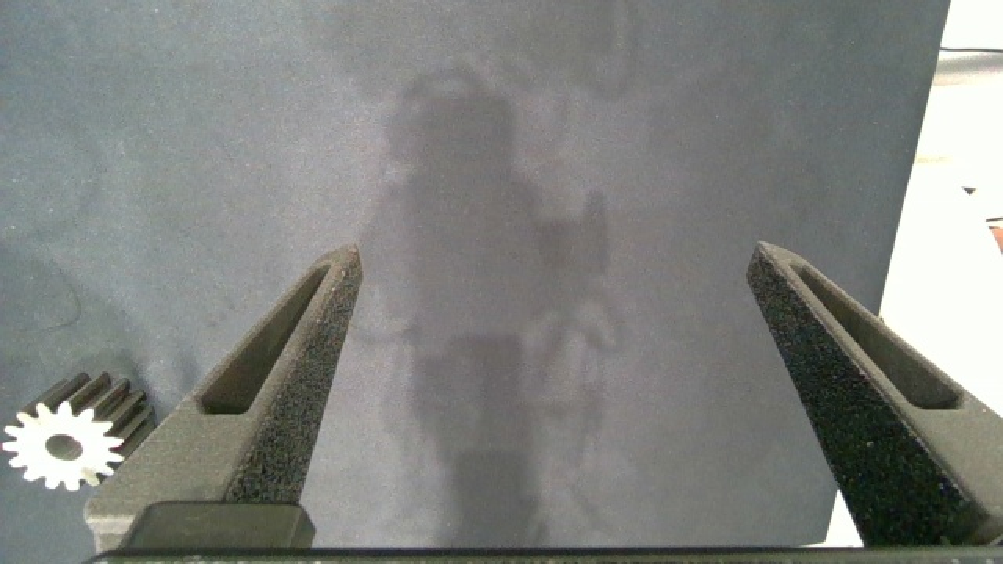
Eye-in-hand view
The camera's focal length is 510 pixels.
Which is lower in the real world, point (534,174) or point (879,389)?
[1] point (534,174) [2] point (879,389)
[1]
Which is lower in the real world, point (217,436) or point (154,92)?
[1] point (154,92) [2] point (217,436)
[1]
